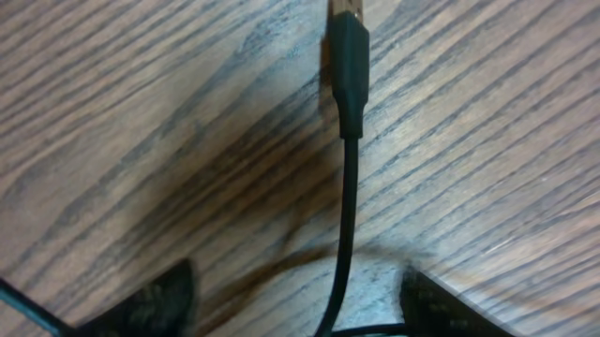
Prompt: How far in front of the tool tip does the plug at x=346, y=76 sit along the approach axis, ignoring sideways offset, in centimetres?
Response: About 2.4cm

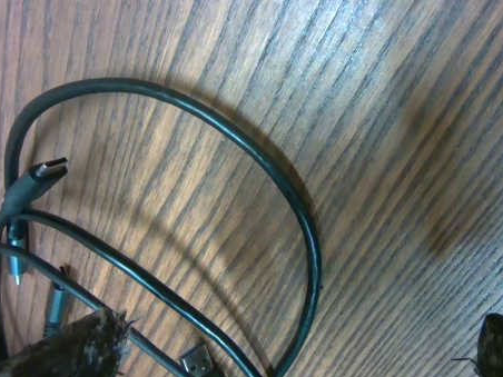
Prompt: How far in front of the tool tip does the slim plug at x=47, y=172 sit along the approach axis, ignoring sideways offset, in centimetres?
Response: About 4.9cm

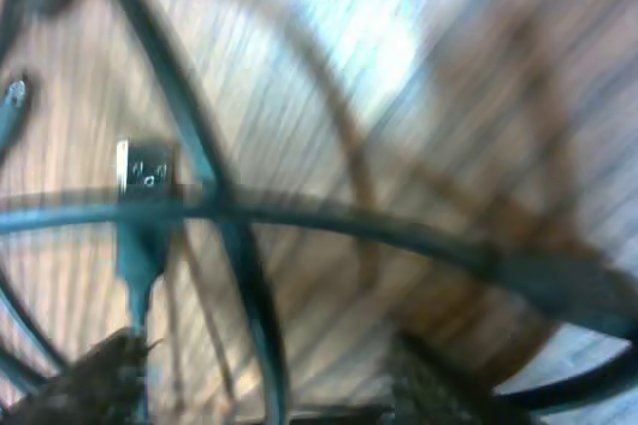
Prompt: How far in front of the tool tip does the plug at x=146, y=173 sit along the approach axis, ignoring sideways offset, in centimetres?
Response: About 3.2cm

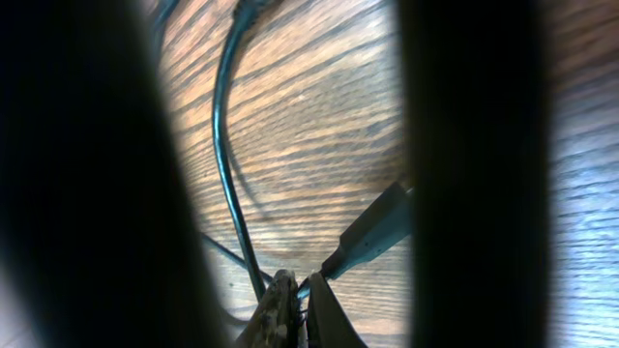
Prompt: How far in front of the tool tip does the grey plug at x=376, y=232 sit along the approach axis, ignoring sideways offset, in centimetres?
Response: About 2.2cm

